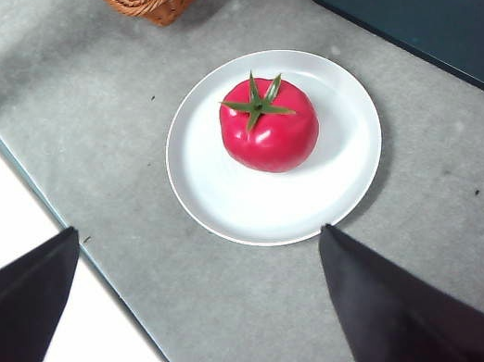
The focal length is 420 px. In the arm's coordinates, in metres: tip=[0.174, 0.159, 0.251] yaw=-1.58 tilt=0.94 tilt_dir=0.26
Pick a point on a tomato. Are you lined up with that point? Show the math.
Tomato: pixel (269, 120)
Where the gripper would land if lowered vertically: (303, 324)
Gap right in the image ≈ 0.000 m
Gap up in the image ≈ 0.135 m
Image right, in the arm's axes = (cos(yaw), sin(yaw)) = (cos(-1.58), sin(-1.58)) = (-0.009, -1.000)
Image up, in the arm's axes = (-sin(yaw), cos(yaw)) = (1.000, -0.009)
Move = gap right · image right + gap up · image up = 0.000 · (-0.009, -1.000) + 0.135 · (1.000, -0.009) = (0.135, -0.001) m
Target = tip + move = (0.174, 0.159) + (0.135, -0.001) = (0.309, 0.158) m
Distance to move = √(0.135² + (-0.001)²) = 0.135 m
Lined up (within 0.02 m)? 0.135 ≥ 0.02, so no
